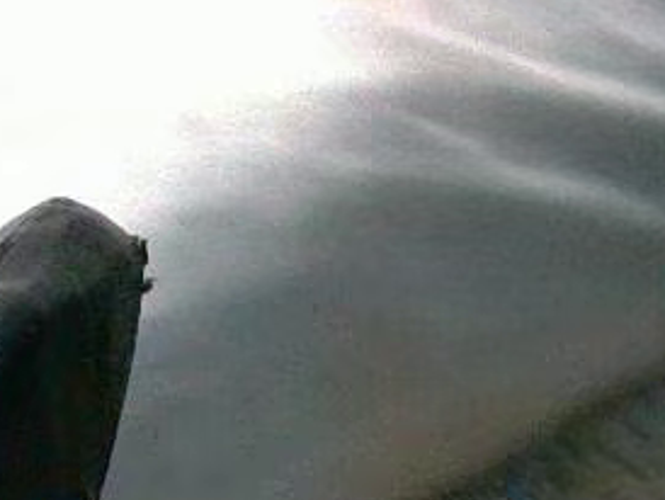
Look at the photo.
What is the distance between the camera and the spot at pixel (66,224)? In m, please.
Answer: 0.093 m
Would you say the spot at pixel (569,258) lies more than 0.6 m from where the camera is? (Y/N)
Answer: N
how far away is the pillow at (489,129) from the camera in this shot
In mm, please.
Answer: 246 mm
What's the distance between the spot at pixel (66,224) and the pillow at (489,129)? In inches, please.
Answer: 6.6 in
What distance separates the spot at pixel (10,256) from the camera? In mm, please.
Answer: 85 mm
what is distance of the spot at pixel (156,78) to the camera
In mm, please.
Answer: 236 mm
